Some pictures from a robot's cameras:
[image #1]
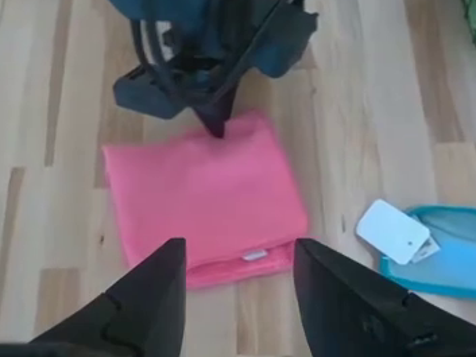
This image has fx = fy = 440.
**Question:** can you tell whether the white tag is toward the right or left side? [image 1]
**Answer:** right

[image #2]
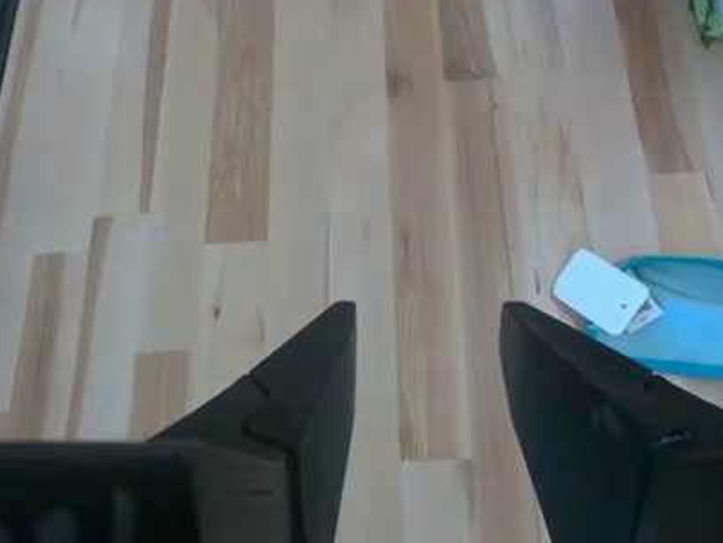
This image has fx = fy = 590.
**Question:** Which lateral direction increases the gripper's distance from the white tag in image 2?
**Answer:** left

